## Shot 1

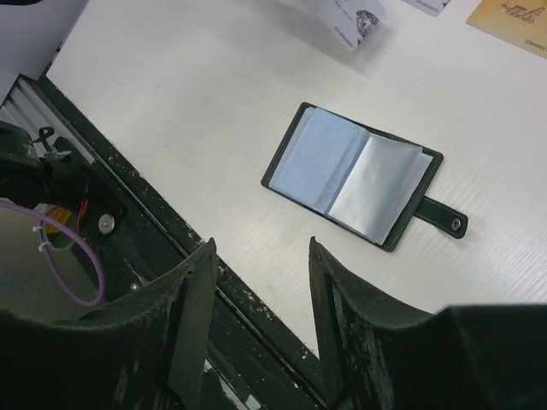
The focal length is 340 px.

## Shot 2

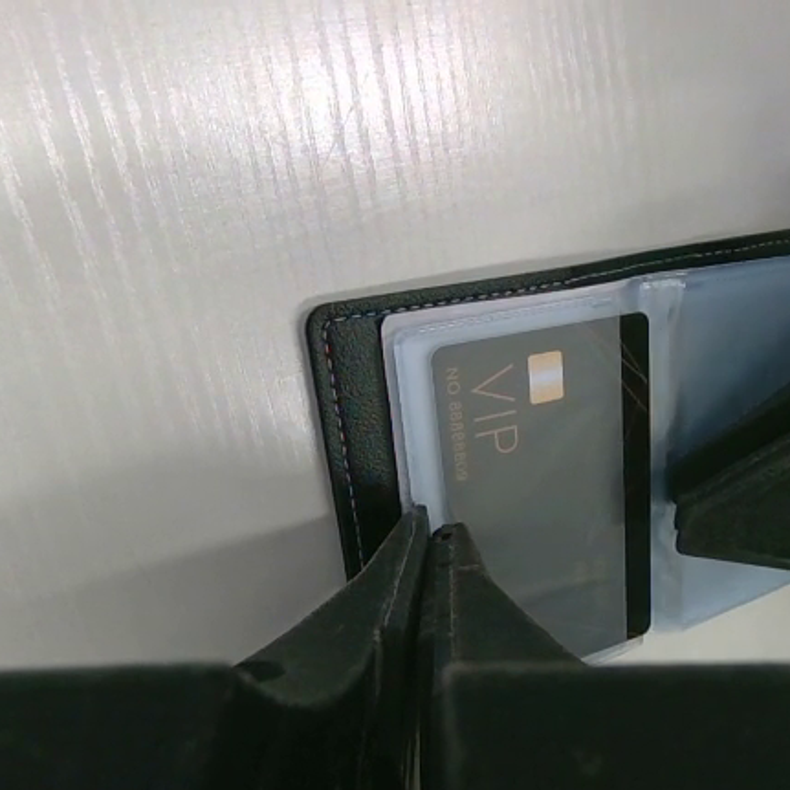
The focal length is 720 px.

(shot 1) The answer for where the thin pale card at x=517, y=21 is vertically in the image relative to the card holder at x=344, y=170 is up.
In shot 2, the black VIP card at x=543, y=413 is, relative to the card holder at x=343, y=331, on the right.
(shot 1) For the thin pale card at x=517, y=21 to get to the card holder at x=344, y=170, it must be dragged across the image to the left.
